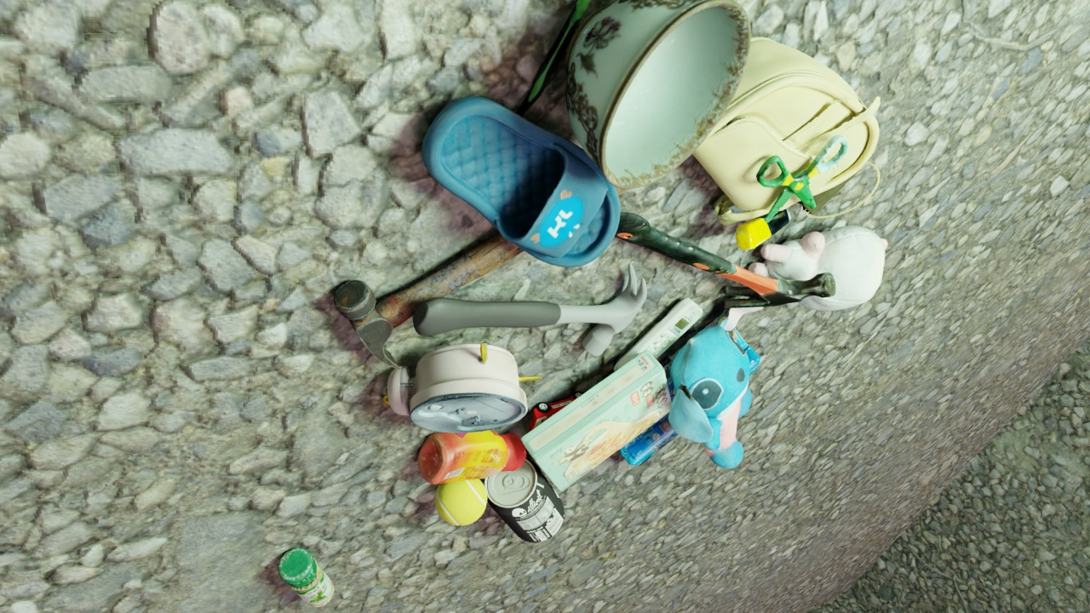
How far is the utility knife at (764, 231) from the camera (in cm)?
90.8
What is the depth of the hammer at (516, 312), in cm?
80.2
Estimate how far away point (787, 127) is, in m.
0.740
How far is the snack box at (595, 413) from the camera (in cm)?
100.7
